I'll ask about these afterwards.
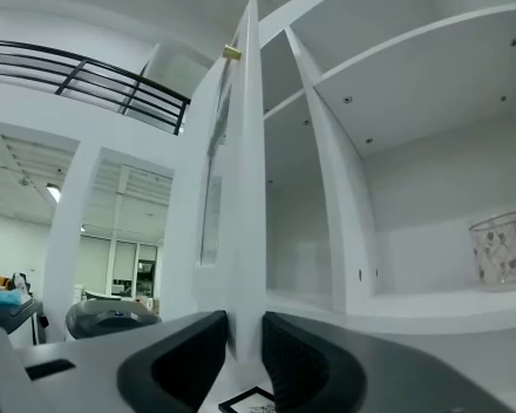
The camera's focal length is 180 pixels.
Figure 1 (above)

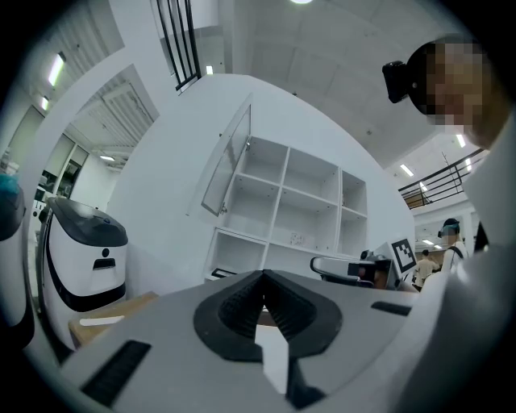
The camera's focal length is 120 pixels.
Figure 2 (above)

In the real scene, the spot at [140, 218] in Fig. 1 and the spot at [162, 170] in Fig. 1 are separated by 7 ft, point to point.
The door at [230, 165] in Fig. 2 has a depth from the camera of 2 ft.
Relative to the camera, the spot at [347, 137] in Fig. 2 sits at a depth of 4 ft.
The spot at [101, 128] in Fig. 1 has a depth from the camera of 4 ft.
